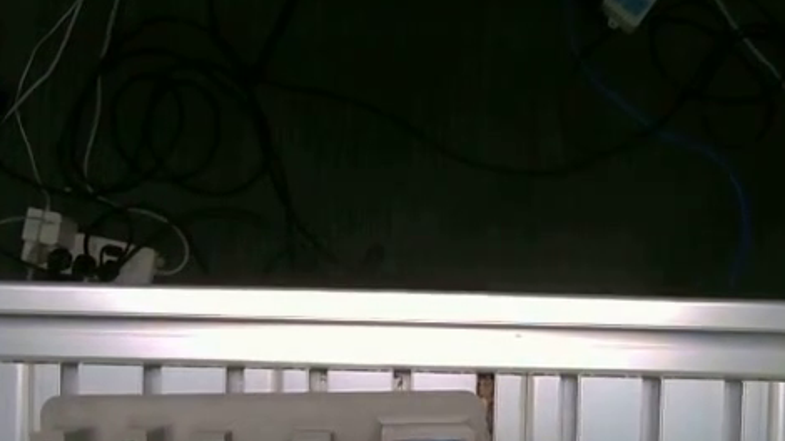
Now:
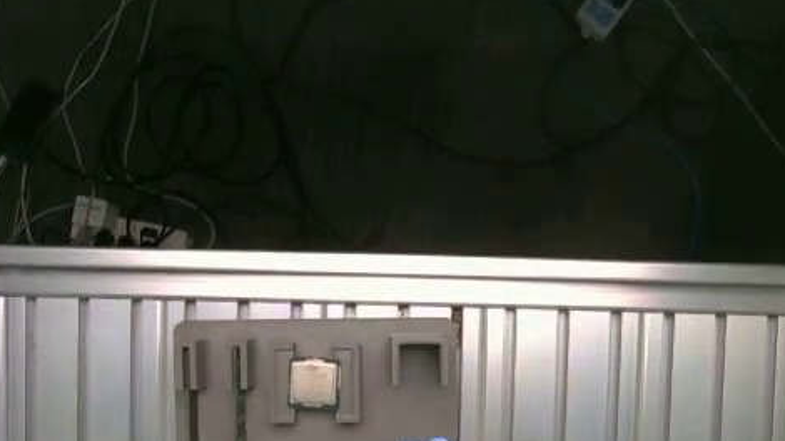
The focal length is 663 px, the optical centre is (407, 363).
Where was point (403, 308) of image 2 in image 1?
[401, 375]
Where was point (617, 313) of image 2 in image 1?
[732, 382]
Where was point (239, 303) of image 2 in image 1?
[146, 367]
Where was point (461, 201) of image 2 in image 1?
[471, 214]
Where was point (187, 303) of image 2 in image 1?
[65, 367]
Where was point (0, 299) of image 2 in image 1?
out of view
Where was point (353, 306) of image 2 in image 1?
[322, 372]
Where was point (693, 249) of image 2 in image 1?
[738, 270]
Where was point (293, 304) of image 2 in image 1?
[229, 370]
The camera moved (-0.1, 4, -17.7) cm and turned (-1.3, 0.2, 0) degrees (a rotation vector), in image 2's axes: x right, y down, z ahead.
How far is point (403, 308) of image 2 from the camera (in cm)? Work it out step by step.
Match in image 1: (401, 375)
Lens distortion: small
With the camera's turn undone = (401, 375) rotated by (1.3, -0.2, 0) degrees = (399, 360)
Shift in y = 360 - 308 = 52 px
Pixels from centre = 360 - 363 = -3 px
Depth = (focal length * move down - pixels from centre * move ahead) / shift = (663 * 4 - (-3) * (-17.7)) / 52 = (2652 - 53.1) / 52 = 2598.9 / 52 = 50.0 cm
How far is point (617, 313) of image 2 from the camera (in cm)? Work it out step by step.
Match in image 1: (732, 382)
Lens distortion: small
With the camera's turn undone = (732, 382) rotated by (1.3, -0.2, 0) degrees = (729, 367)
Shift in x = 729 - 617 = 112 px
Pixels from centre = 729 - 407 = 322 px
Depth = (focal length * move right - pixels from centre * move ahead) / shift = (663 * (-0.1) - 322 * (-17.7)) / 112 = (-66.3 - (-5699.4)) / 112 = 5633.1 / 112 = 50.3 cm
